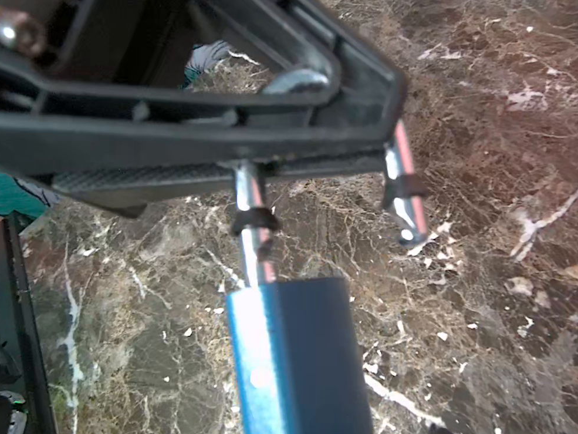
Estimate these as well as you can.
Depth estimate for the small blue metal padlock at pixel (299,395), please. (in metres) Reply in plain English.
From where the picture was taken, the small blue metal padlock at pixel (299,395) is about 0.064m away.
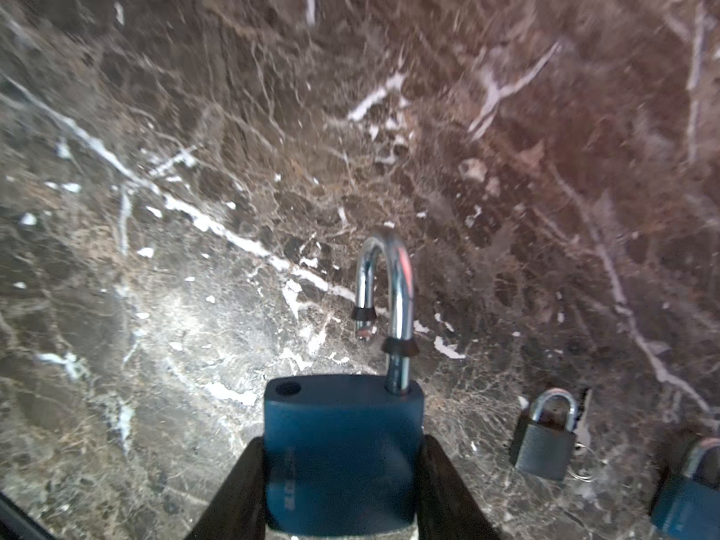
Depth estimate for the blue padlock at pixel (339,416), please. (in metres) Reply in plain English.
From where the picture was taken, the blue padlock at pixel (339,416) is about 0.076m away.
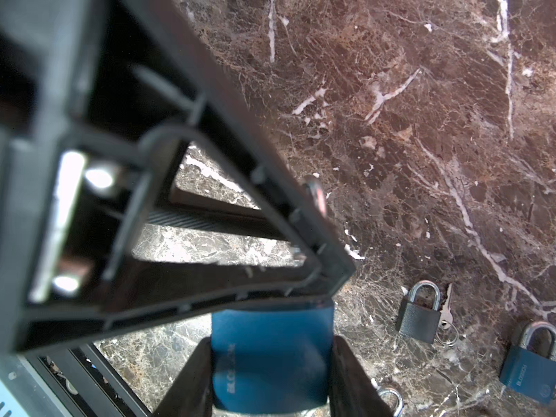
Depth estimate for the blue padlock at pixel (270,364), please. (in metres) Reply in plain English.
From where the picture was taken, the blue padlock at pixel (270,364) is about 0.077m away.
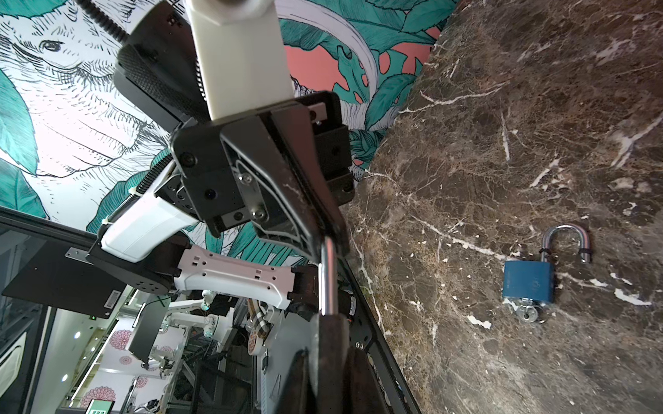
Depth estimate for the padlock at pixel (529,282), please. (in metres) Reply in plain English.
From where the picture was taken, the padlock at pixel (529,282) is about 0.280m away.
